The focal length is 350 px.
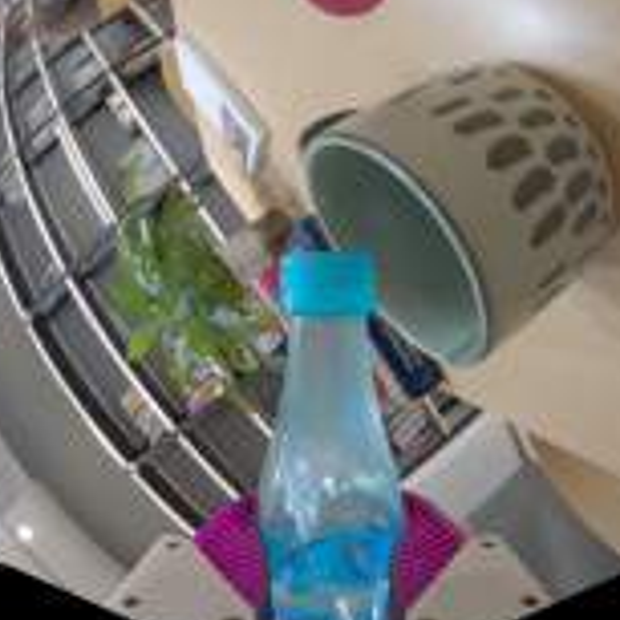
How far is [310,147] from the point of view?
0.121 metres

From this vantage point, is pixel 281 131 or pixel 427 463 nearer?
pixel 281 131

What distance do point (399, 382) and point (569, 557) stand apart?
192.2 cm

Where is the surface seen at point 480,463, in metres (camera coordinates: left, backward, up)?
(-1.115, -1.968, -0.986)

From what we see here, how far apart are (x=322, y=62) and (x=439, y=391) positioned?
2394mm

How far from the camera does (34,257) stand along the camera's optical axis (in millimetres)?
1790

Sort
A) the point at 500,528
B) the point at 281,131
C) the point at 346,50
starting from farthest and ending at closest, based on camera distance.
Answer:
the point at 500,528 → the point at 281,131 → the point at 346,50

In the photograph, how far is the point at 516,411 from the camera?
291 mm

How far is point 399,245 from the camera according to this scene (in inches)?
6.91

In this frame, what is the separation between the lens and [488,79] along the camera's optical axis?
99 mm

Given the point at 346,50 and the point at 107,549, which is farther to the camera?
the point at 107,549

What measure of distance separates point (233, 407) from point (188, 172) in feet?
4.470

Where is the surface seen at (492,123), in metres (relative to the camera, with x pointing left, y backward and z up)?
(-0.055, -0.088, 0.060)

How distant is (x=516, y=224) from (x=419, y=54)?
0.413ft

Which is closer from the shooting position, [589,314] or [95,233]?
[589,314]

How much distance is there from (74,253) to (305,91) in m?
2.170

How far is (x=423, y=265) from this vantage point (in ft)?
0.562

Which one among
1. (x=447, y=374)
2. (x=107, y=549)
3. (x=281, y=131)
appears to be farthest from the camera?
(x=107, y=549)

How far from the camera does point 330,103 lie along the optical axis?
254 mm

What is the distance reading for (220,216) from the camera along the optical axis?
1.998 m

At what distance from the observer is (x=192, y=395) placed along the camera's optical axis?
1821 mm

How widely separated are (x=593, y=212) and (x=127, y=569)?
126.50 inches

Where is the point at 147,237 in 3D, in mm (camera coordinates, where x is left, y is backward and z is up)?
(249, -499, 117)
